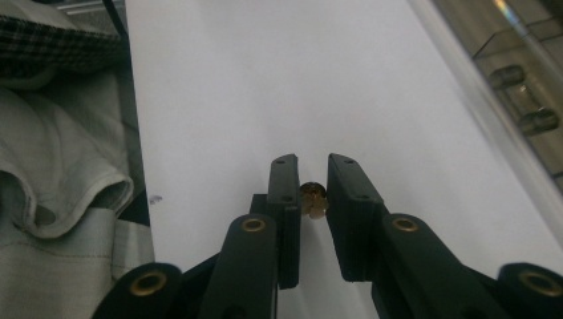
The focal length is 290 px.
Measured from the camera, the spot at x=481, y=113 is 14.9 cm away.
Seen from the camera, the white tabletop near x=266, y=80 lies at a depth of 15.0 cm.
The depth of the spot at x=469, y=120 is 14.7 cm.
From the lens, the spot at x=108, y=247 is about 15.2 cm away.
The spot at x=531, y=141 appears at a camera distance of 13.9 cm.
Of the spot at x=218, y=226 and the spot at x=82, y=266, the more remote from the camera is the spot at x=82, y=266.
The straight-line distance between the spot at x=82, y=266 and the white tabletop near x=266, y=80 is 13.1 cm.
